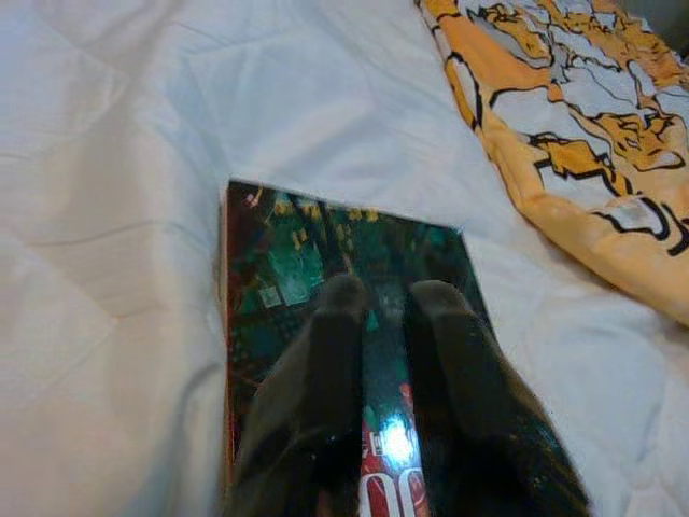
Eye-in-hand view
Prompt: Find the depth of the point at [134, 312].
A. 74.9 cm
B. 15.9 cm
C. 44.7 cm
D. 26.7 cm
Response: B. 15.9 cm

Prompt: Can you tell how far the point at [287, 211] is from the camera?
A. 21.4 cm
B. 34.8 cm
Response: A. 21.4 cm

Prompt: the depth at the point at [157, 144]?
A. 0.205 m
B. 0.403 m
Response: A. 0.205 m

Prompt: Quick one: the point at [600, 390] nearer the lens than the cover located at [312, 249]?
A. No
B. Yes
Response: A. No

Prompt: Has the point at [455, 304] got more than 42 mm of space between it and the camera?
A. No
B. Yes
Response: B. Yes

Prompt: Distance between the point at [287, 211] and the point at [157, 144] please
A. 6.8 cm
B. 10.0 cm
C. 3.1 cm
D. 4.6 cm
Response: A. 6.8 cm

